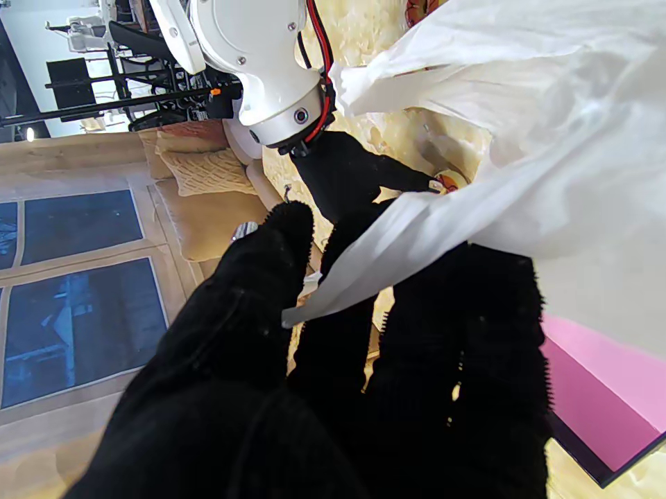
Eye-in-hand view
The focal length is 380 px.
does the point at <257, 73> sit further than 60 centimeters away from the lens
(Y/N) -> N
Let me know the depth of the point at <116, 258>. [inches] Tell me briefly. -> The point at <116, 258> sits 25.7 inches from the camera.
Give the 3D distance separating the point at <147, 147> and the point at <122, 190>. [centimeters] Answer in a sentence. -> In the real scene, the point at <147, 147> and the point at <122, 190> are separated by 19.1 centimeters, point to point.
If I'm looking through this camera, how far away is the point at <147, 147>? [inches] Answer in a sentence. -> The range from the camera to the point at <147, 147> is 38.6 inches.
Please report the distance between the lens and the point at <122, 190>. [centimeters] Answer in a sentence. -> From the viewpoint of this photo, the point at <122, 190> is 84.5 centimeters away.
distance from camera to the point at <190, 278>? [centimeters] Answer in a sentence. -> Along the camera's viewing axis, the point at <190, 278> is 64.0 centimeters out.
